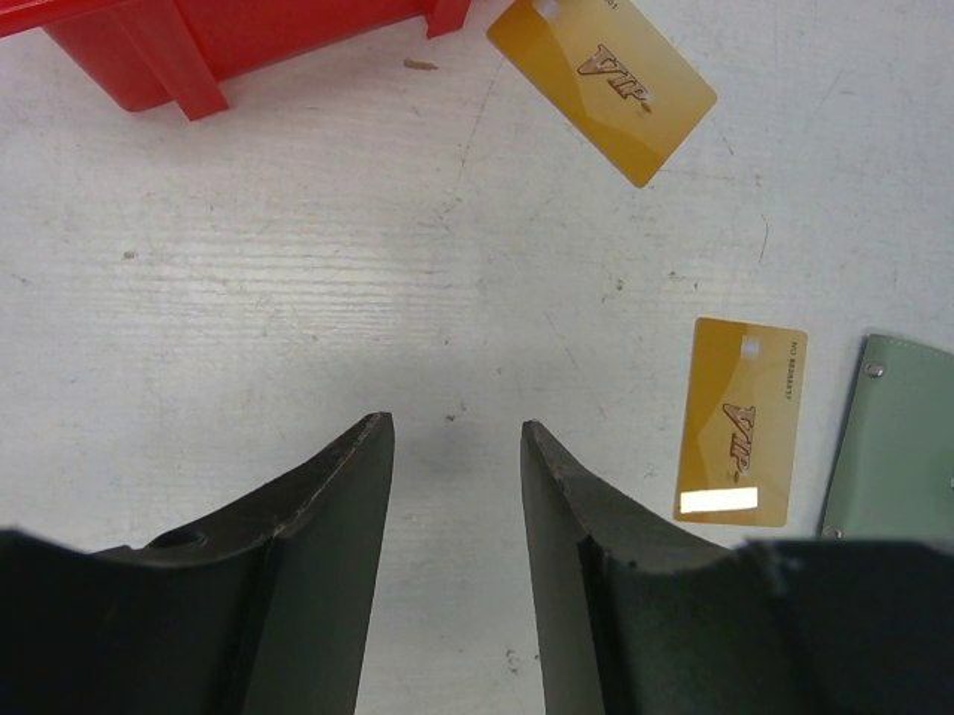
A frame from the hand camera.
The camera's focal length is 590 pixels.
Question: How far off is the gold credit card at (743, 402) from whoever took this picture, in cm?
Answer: 24.6 centimeters

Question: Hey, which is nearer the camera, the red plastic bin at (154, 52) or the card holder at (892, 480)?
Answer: the red plastic bin

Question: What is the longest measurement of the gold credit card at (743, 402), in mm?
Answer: 84 millimeters

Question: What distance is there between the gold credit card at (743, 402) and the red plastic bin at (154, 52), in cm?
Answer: 23.9 centimeters

